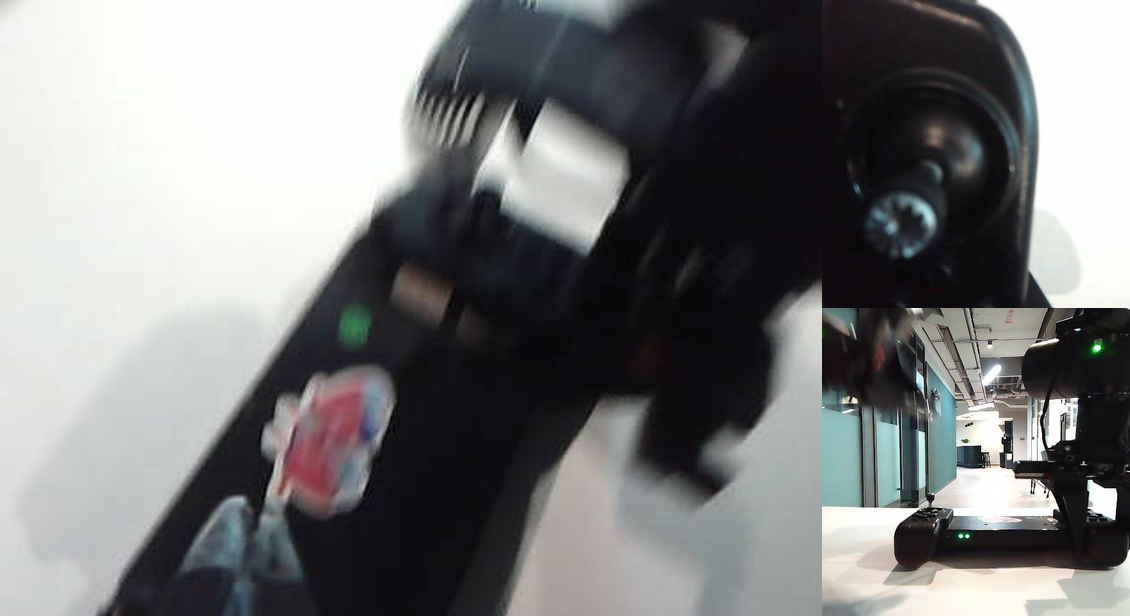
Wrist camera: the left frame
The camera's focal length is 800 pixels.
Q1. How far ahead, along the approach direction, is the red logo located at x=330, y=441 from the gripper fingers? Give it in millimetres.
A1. Measured along the approach axis, the fingertips are short of the red logo located at x=330, y=441 by 117 mm.

